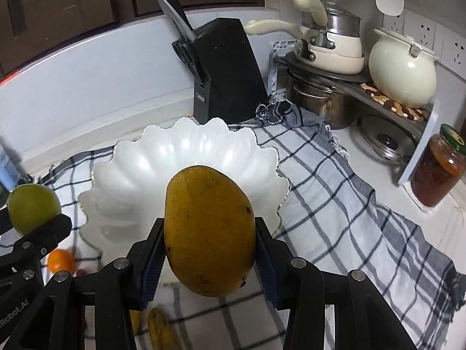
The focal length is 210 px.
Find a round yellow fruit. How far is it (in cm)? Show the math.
Pixel: (208, 215)
Opposite edges: (164, 231), (255, 231)
Apparent size = 255 - 164 = 91 px
Real size ≈ 4.4 cm
Depth = focal length × real size / apparent size = 210 × 4.4 / 91 = 10.2 cm
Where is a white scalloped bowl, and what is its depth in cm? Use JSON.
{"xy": [123, 204], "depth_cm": 31.5}
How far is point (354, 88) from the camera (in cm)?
31.8
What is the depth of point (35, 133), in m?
0.393
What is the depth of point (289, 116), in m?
0.428
